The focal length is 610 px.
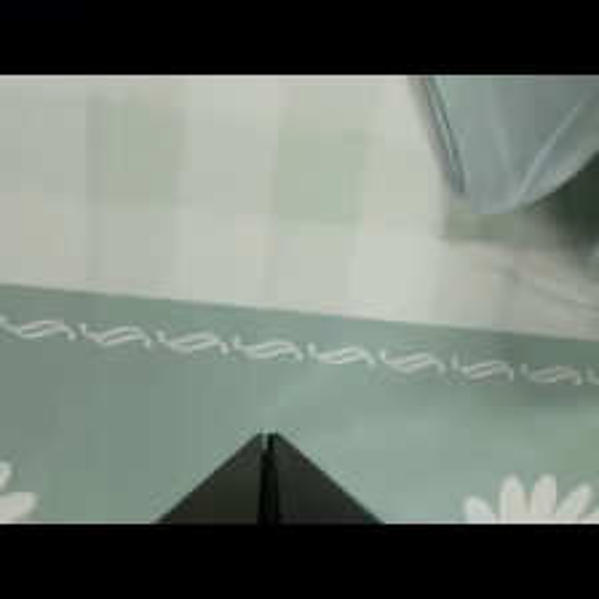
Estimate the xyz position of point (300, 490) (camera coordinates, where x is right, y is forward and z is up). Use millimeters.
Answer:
(10, 148, -38)

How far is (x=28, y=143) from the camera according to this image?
26.4cm

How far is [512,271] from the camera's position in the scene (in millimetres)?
296

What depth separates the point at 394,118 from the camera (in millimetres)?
272

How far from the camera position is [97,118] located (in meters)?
0.26

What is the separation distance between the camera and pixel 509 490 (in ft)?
1.07

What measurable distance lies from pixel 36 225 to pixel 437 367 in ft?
0.66

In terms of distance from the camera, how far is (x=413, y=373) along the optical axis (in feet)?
1.01

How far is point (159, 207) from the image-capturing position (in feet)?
0.90

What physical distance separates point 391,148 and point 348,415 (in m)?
0.13

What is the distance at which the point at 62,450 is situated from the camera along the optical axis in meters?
0.30

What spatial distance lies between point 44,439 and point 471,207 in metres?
0.23

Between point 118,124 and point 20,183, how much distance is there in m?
0.05

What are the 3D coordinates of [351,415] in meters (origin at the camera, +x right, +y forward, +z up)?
(0.047, 0.312, -0.042)

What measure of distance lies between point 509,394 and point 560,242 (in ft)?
0.26

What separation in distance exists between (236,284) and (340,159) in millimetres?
74

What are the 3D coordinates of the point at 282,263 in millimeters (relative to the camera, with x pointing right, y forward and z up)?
(10, 287, 33)

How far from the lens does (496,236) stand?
0.29m
